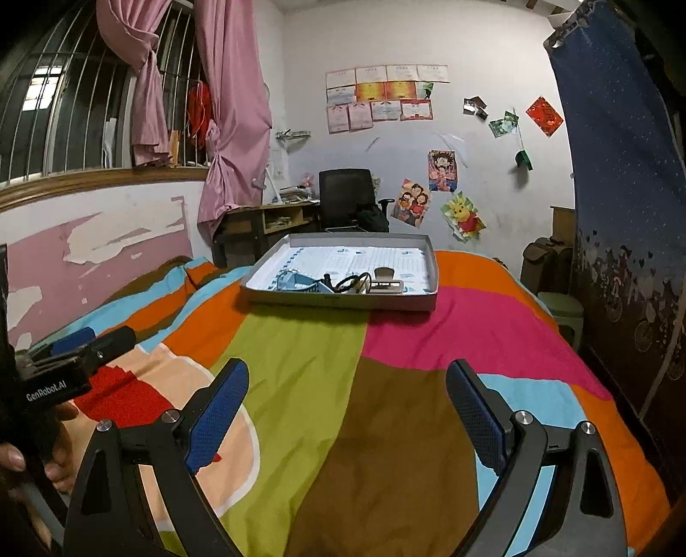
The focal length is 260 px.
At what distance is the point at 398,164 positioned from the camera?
2.087 metres

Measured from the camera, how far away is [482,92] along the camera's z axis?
5.348 feet

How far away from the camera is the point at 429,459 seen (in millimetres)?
212

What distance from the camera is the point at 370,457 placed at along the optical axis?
22.7cm

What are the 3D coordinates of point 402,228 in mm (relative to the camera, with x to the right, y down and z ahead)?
(515, -539, 2267)

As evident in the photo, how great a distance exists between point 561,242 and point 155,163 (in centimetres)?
218.5

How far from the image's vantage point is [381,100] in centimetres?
191.7

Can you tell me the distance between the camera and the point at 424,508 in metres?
0.159

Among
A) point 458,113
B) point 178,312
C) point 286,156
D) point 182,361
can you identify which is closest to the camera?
point 182,361

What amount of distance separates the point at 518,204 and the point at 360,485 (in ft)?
8.100

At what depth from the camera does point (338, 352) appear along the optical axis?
0.381 meters

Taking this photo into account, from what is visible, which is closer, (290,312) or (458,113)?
(290,312)

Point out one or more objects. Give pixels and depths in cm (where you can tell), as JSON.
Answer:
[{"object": "blue curtain", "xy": [622, 193]}, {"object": "desk", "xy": [266, 219], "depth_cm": 139.8}, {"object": "tray", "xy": [343, 302], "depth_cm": 41.8}, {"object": "bright striped bedspread", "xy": [407, 343], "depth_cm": 37.7}, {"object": "beige clip", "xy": [386, 285], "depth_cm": 42.3}]

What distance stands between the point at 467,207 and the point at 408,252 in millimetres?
1849

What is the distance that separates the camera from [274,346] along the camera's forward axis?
15.50 inches

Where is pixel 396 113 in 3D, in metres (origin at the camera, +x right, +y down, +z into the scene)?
(0.459, -1.559, 1.927)

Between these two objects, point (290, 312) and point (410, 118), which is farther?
point (410, 118)

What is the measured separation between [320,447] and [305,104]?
8.885 ft
